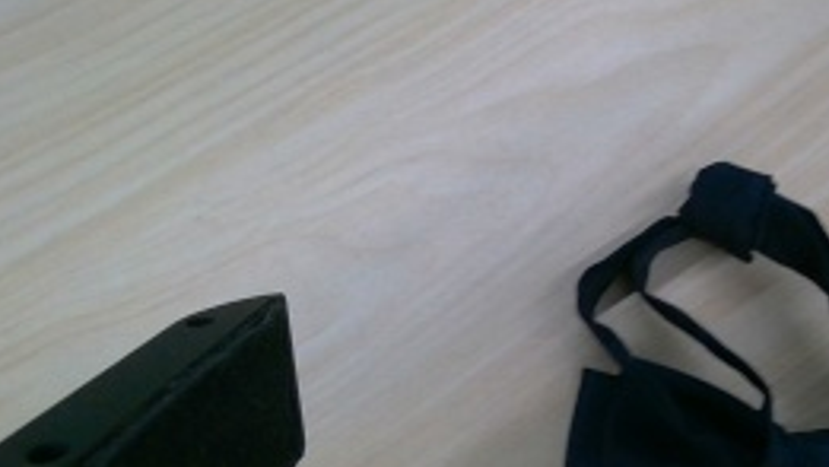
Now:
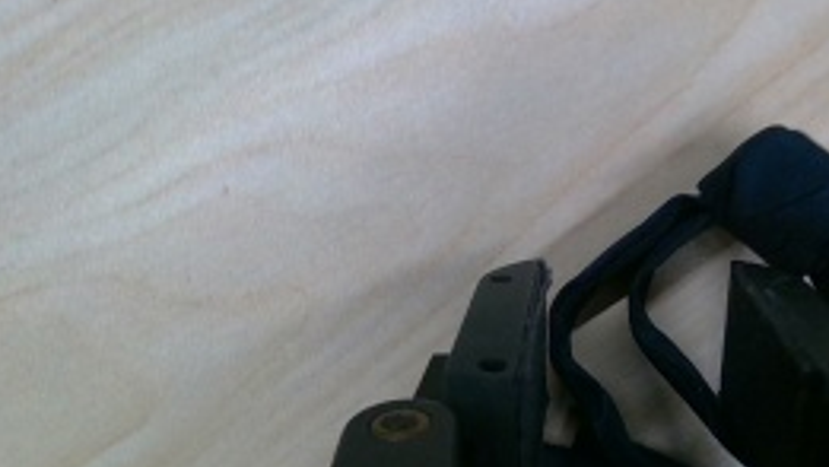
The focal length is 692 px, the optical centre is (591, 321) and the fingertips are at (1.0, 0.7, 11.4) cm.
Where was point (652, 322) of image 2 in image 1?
[655, 295]
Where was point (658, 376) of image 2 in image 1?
[666, 324]
